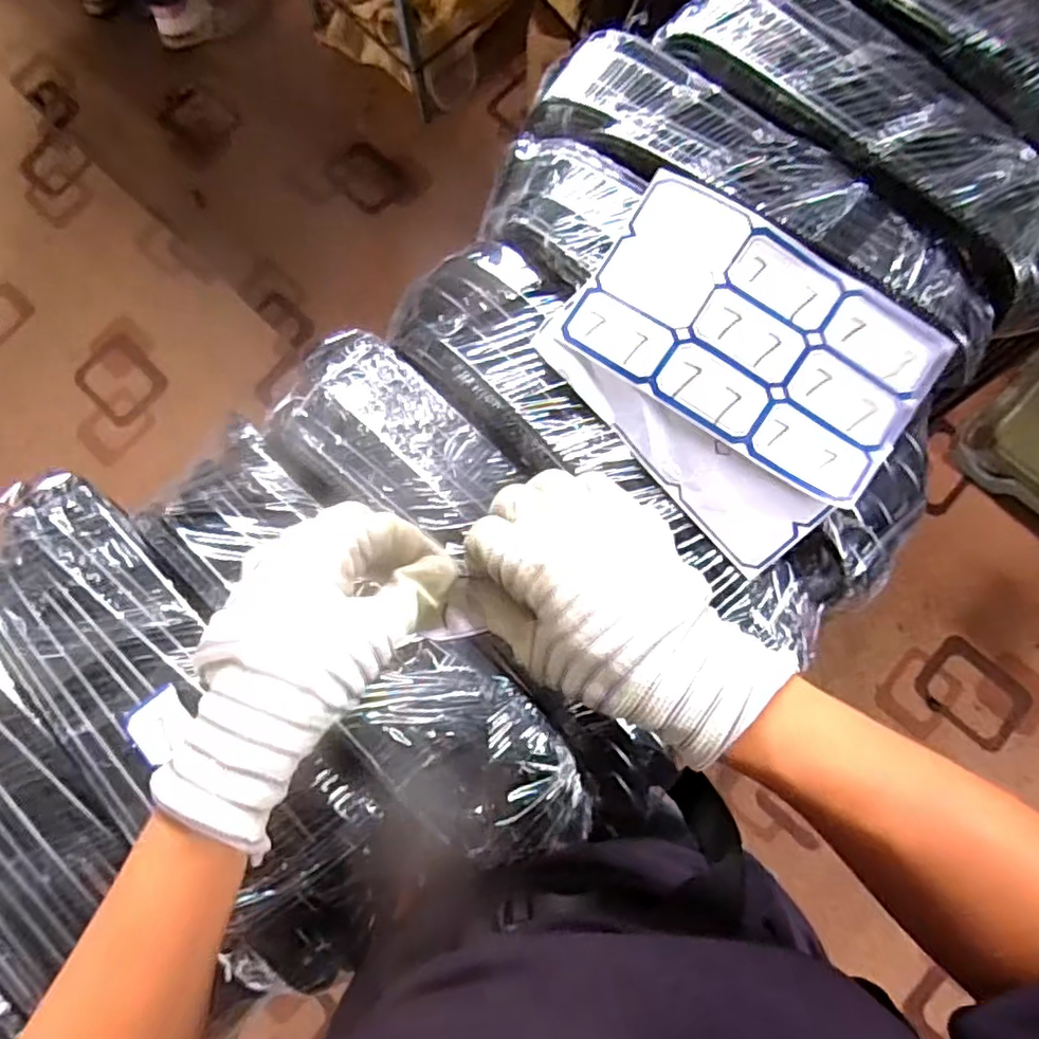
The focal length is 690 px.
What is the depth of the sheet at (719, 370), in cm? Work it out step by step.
Opposite edges: (598, 268), (876, 474)
Real size ≈ 20.8 cm
Size in pixels = √((876 − 598)² + (474 − 268)²) = 346 px
Distance from the camera = focal length × real size / size in pixels = 690 × 20.8 / 346 = 41.5 cm
